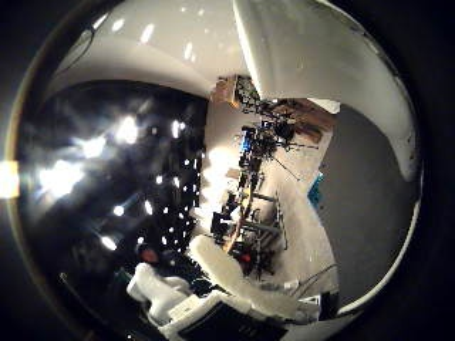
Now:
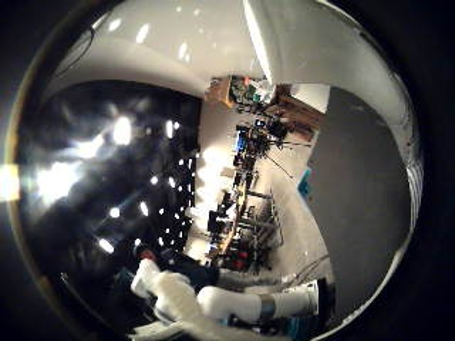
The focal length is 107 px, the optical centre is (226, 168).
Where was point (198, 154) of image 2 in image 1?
[203, 154]
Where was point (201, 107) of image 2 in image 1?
[207, 107]
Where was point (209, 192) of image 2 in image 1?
[214, 193]
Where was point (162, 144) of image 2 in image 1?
[168, 144]
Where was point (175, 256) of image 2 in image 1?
[176, 257]
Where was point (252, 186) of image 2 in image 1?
[257, 188]
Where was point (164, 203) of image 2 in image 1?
[168, 203]
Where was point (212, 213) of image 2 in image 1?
[216, 215]
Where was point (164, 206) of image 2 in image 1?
[168, 206]
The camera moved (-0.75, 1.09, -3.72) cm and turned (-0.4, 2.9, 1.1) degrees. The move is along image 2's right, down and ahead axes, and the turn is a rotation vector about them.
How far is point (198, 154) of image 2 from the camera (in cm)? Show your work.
In image 1: (203, 154)
Lens distortion: small
Corrected for the turn = (203, 154) rotated by (0.4, -2.9, -1.1) degrees = (197, 154)
Shift in x = 197 - 198 = -1 px, too small to triangulate
Depth ≈ 648.6 cm
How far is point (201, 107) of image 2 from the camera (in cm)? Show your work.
In image 1: (207, 107)
Lens distortion: too large to triangulate
Depth ≈ 581.4 cm
